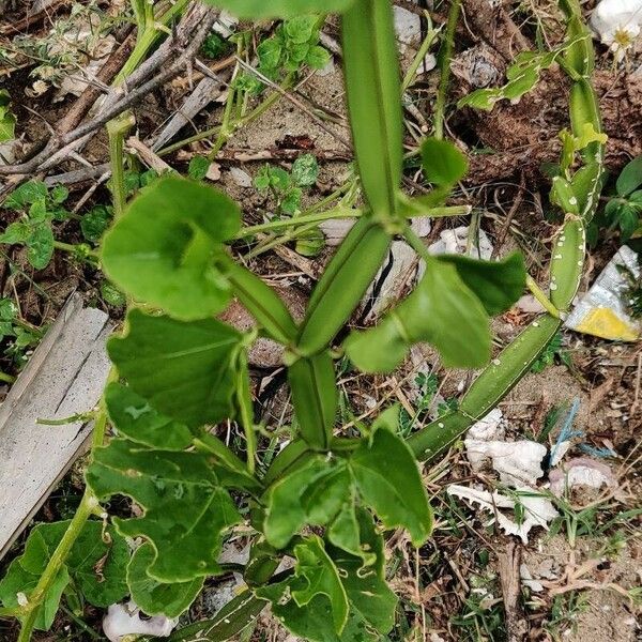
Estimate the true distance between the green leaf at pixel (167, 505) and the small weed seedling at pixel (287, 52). 27.4 cm
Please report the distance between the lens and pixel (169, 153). 72.2 cm
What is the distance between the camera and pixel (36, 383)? 68.1 cm
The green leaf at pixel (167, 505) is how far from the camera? 50.0 cm
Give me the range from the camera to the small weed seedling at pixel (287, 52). 65.6 cm
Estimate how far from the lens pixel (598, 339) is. 73.1 cm
